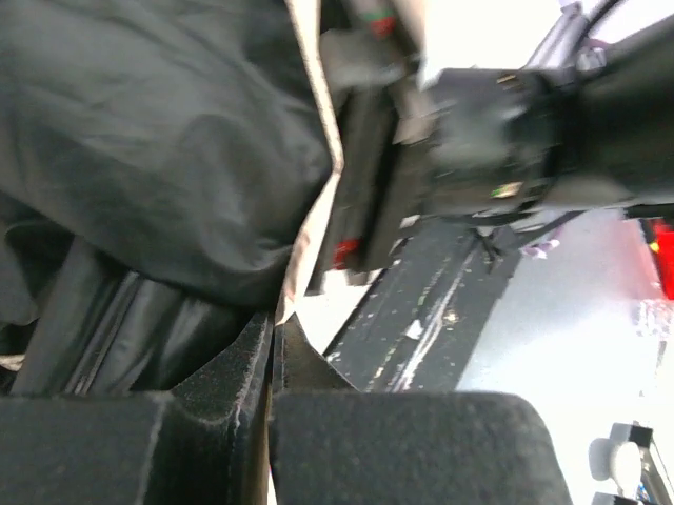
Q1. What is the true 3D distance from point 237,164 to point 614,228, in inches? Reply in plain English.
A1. The real-world distance between point 237,164 and point 614,228 is approximately 28.3 in.

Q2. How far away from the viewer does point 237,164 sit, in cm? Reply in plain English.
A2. Point 237,164 is at a depth of 11.0 cm.

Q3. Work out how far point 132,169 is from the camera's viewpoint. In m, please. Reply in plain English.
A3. In camera coordinates, point 132,169 has a depth of 0.100 m.

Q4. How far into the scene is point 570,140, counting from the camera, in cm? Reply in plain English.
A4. Looking through the camera, point 570,140 is about 16.5 cm away.

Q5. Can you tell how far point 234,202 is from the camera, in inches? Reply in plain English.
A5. In camera coordinates, point 234,202 has a depth of 4.4 in.

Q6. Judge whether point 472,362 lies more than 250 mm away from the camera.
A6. yes

